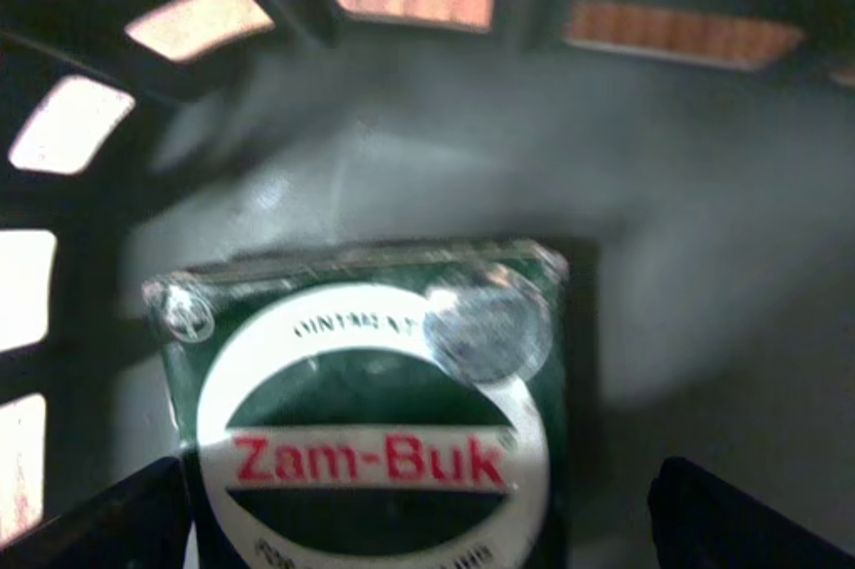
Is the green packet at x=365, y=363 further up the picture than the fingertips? yes
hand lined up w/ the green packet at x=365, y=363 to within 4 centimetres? yes
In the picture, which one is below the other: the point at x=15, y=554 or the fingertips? the point at x=15, y=554
